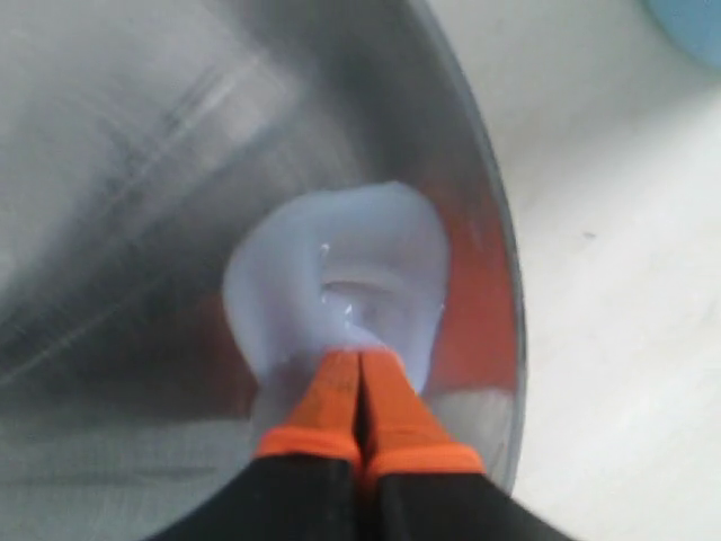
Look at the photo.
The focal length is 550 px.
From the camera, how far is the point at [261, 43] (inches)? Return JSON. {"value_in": 3.9}
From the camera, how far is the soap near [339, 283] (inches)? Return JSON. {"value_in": 4.6}
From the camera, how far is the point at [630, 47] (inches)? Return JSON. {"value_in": 5.1}
